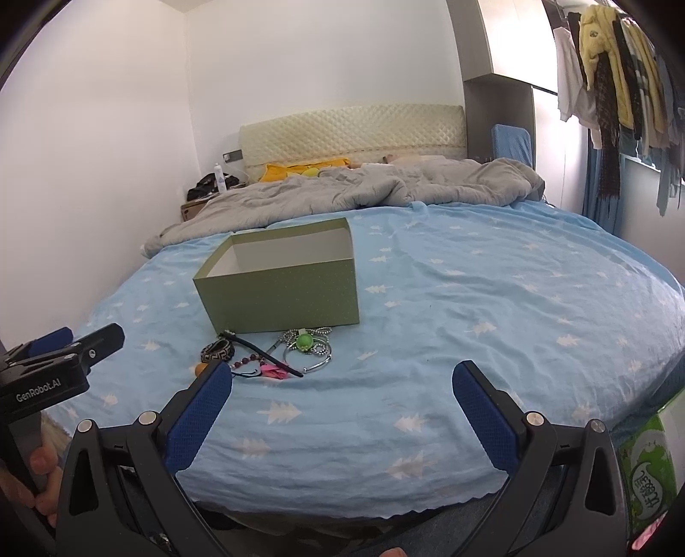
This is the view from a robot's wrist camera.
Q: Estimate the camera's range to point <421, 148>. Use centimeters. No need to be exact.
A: 170 cm from the camera.
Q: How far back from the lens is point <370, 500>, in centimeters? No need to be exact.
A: 18 cm or so.
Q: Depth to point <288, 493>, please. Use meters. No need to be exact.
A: It's about 0.19 m away.
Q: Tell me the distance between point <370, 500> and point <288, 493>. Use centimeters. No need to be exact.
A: Roughly 8 cm in a straight line.
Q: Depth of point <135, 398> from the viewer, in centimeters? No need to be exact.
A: Point <135, 398> sits about 27 cm away.
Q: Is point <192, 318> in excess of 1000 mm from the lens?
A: No
